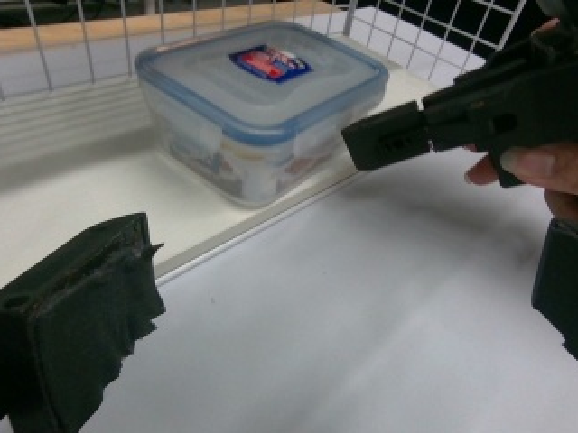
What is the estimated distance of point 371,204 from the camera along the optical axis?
9.55 inches

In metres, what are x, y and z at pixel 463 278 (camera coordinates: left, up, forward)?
(-0.096, -0.034, 0.210)

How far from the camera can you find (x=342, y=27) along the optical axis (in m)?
0.41

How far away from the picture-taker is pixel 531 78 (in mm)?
142

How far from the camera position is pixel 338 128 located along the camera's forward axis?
0.21 m

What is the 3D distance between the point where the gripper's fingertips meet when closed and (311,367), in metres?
0.07

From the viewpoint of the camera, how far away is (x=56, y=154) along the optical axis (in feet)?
0.70

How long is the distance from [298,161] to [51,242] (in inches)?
4.65

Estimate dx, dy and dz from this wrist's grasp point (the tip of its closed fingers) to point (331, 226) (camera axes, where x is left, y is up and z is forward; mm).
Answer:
(-10, 2, 112)

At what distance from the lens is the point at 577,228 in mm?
79

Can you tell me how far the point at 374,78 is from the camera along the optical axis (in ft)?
0.73

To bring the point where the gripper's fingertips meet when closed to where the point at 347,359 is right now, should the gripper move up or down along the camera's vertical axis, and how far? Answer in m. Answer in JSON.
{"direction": "down", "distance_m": 0.054}

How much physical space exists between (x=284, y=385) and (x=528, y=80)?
151mm

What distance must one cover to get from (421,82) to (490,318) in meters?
0.24

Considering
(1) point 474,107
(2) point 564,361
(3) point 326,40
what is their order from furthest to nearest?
1. (3) point 326,40
2. (2) point 564,361
3. (1) point 474,107

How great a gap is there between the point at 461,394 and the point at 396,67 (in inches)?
11.87

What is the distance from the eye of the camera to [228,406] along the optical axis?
0.485 feet

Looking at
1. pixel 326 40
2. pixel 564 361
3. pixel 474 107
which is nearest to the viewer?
pixel 474 107

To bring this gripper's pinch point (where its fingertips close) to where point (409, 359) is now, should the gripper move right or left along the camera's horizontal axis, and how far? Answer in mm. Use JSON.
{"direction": "right", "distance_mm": 39}

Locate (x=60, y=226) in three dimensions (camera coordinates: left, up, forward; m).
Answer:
(0.102, -0.004, 0.179)

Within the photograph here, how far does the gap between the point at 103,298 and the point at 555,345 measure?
0.683 ft

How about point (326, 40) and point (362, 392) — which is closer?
point (362, 392)

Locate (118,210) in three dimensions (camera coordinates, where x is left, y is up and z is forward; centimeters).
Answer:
(8.1, 0.3, 19.1)

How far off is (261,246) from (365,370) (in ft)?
0.26

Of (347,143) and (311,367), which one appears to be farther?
(347,143)

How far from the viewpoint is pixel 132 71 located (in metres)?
0.29

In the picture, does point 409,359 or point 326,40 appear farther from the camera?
point 326,40
